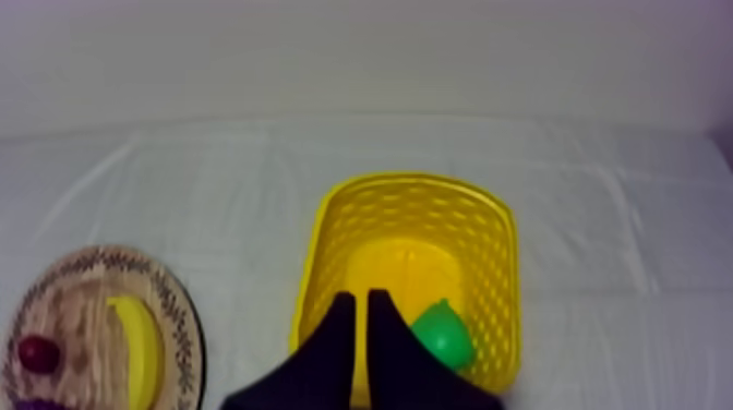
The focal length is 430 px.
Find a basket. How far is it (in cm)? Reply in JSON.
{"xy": [416, 232], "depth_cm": 45.5}
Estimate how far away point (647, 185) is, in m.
0.504
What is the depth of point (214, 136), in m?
0.551
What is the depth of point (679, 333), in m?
0.399
